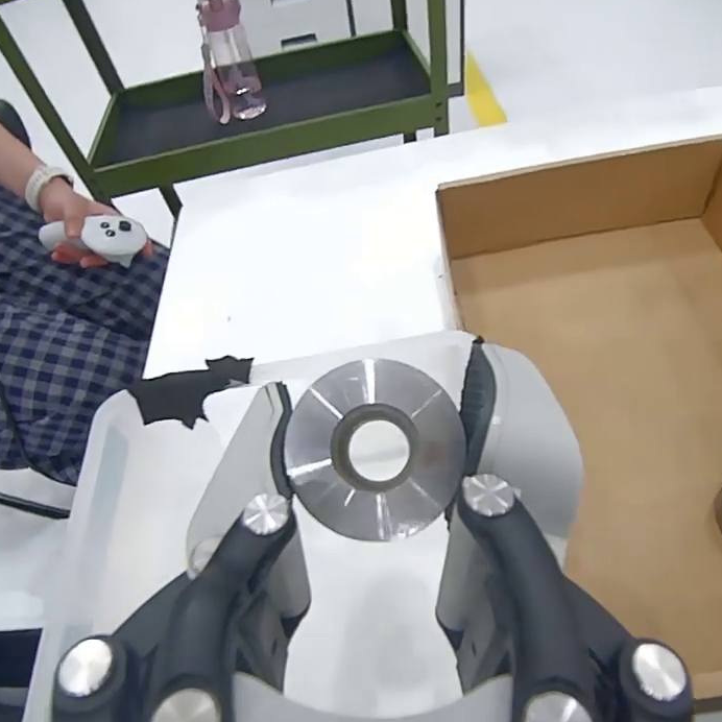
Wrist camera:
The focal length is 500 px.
### What's the grasp width for the shiny silver metal disc?
A. 37 millimeters B. 24 millimeters C. 91 millimeters D. 58 millimeters
A

### What's the distance from my viewpoint to the shiny silver metal disc?
A. 210 millimeters B. 101 millimeters C. 49 millimeters D. 24 millimeters
B

